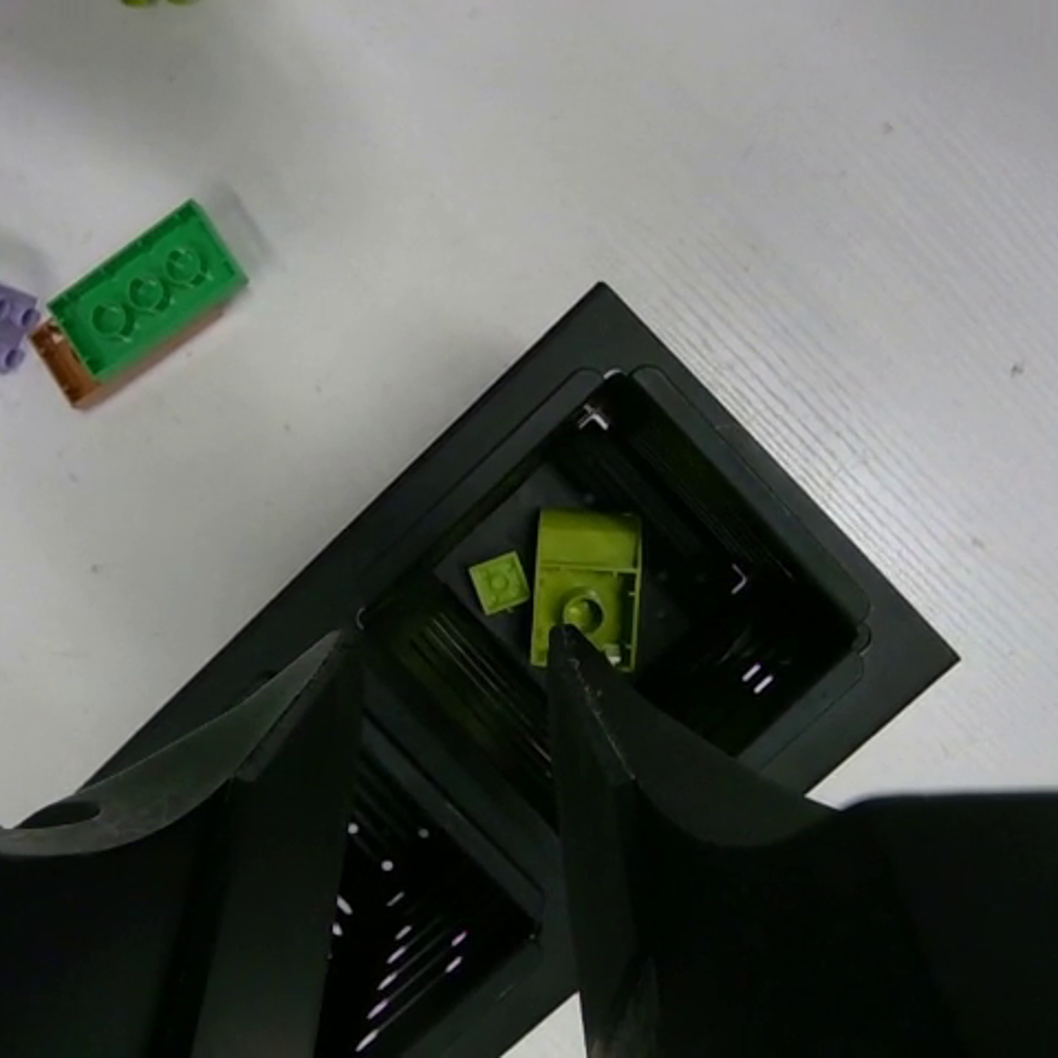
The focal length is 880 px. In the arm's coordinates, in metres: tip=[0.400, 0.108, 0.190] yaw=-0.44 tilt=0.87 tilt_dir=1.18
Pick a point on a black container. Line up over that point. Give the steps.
Black container: at (781, 649)
Where the gripper would land: (494, 592)
Offset right in the picture ≈ 0.072 m
Offset up in the picture ≈ -0.009 m
Picture right, in the arm's axes = (cos(yaw), sin(yaw)) = (cos(-0.44), sin(-0.44)) = (0.905, -0.426)
Picture up, in the arm's axes = (-sin(yaw), cos(yaw)) = (0.426, 0.905)
Move = offset right × picture right + offset up × picture up = 0.072 × (0.905, -0.426) + (-0.009) × (0.426, 0.905) = (0.061, -0.039) m
Goal = tip + move = (0.400, 0.108) + (0.061, -0.039) = (0.461, 0.069) m
Distance to move = √(0.061² + (-0.039)²) = 0.072 m
Lined up before the move (within 0.02 m)? 0.072 ≥ 0.02, so no
